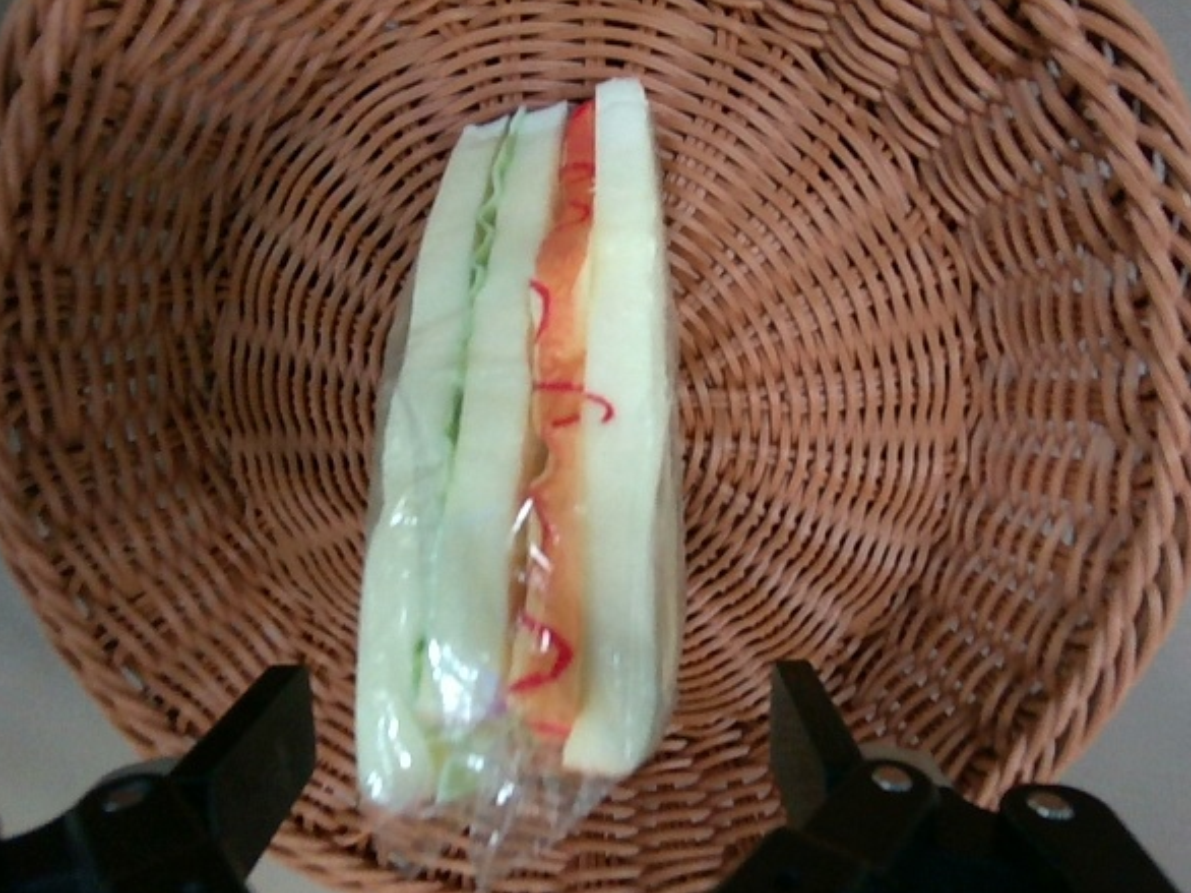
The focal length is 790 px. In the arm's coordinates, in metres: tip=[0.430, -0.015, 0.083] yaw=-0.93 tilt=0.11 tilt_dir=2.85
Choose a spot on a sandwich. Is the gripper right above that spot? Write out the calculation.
Sandwich: pixel (521, 468)
Where the gripper would land: (585, 690)
Error right in the image ≈ -0.007 m
Error up in the image ≈ 0.053 m
Image right, in the arm's axes = (cos(yaw), sin(yaw)) = (cos(-0.93), sin(-0.93)) = (0.598, -0.802)
Image up, in the arm's axes = (-sin(yaw), cos(yaw)) = (0.802, 0.598)
Move = error right × image right + error up × image up = -0.007 × (0.598, -0.802) + 0.053 × (0.802, 0.598) = (0.038, 0.037) m
New position = tip + move = (0.430, -0.015) + (0.038, 0.037) = (0.468, 0.022) m
Length of the move = √(0.038² + 0.037²) = 0.053 m
Lined up (within 0.02 m)? 0.053 ≥ 0.02, so no
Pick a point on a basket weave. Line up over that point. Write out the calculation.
Basket weave: pixel (964, 346)
Where the gripper would land: (585, 690)
Error right in the image ≈ 0.092 m
Error up in the image ≈ 0.063 m
Image right, in the arm's axes = (cos(yaw), sin(yaw)) = (cos(-0.93), sin(-0.93)) = (0.598, -0.802)
Image up, in the arm's axes = (-sin(yaw), cos(yaw)) = (0.802, 0.598)
Move = error right × image right + error up × image up = 0.092 × (0.598, -0.802) + 0.063 × (0.802, 0.598) = (0.106, -0.036) m
New position = tip + move = (0.430, -0.015) + (0.106, -0.036) = (0.536, -0.051) m
Length of the move = √(0.106² + (-0.036)²) = 0.112 m
Lined up already (within 0.02 m)? 0.112 ≥ 0.02, so no
